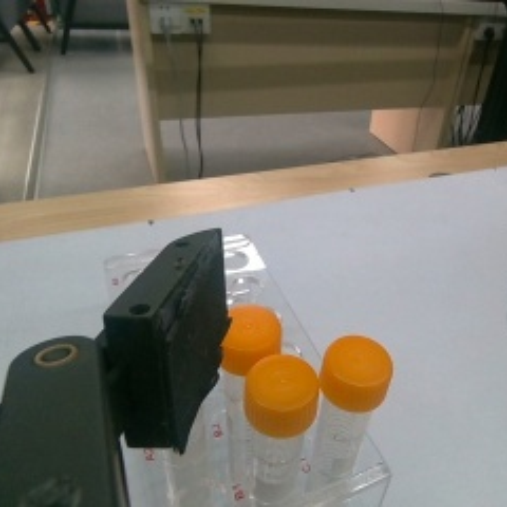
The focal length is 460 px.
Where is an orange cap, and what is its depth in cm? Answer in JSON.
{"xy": [282, 379], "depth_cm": 12.7}
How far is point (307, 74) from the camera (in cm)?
155.1
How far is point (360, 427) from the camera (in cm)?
14.2
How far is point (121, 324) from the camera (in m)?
0.068
